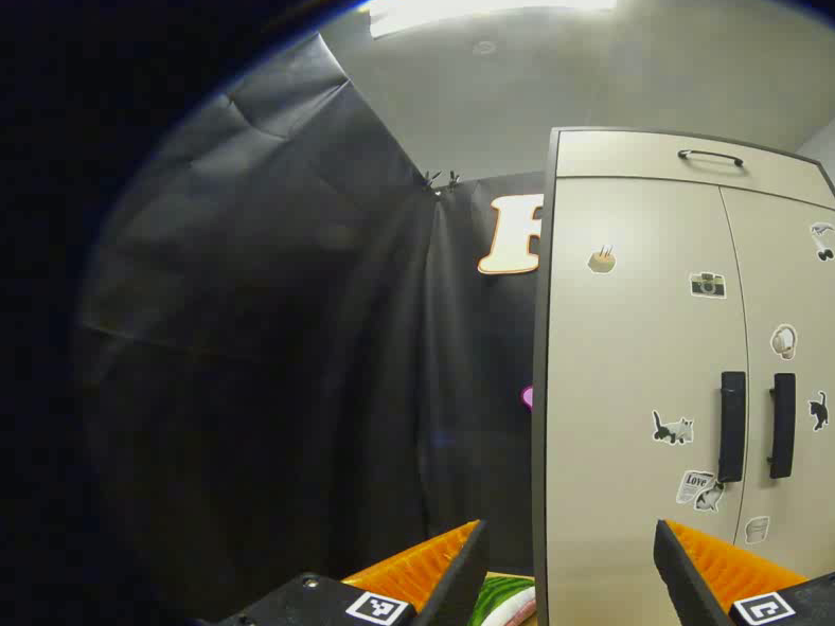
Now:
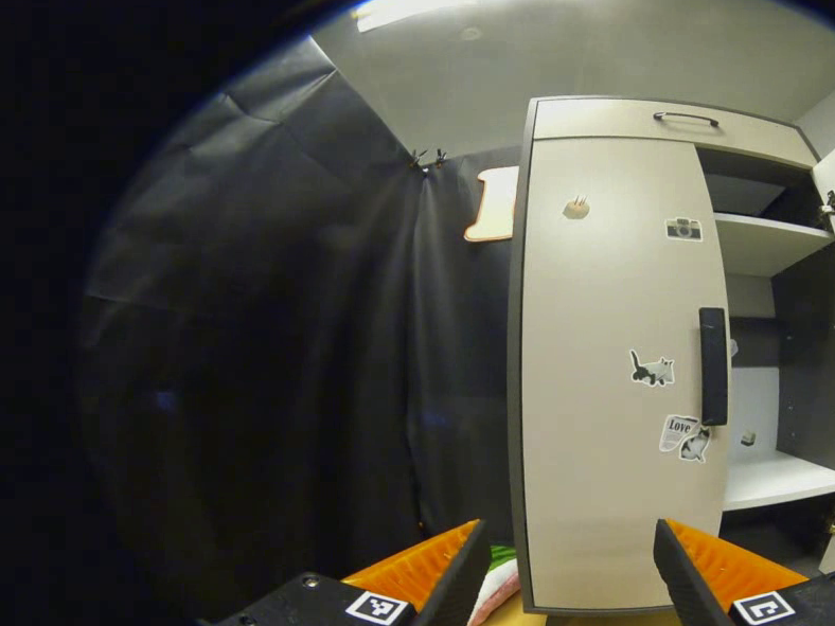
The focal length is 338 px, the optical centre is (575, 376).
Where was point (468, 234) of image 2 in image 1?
[482, 266]
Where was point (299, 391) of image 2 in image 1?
[313, 427]
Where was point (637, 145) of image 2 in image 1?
[662, 188]
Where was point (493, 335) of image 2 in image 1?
[506, 370]
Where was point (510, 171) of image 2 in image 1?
[525, 200]
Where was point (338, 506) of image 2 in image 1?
[351, 538]
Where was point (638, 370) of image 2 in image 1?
[659, 429]
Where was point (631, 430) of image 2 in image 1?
[650, 484]
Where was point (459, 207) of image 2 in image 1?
[472, 235]
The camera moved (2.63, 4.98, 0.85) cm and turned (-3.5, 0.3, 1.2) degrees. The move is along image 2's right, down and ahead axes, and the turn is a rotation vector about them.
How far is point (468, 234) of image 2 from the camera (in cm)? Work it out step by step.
In image 1: (482, 266)
Lens distortion: too large to triangulate
Depth by eye: about 80.4 cm
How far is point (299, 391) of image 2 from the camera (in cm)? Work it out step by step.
In image 1: (313, 427)
Lens distortion: too large to triangulate
Depth by eye: about 43.3 cm
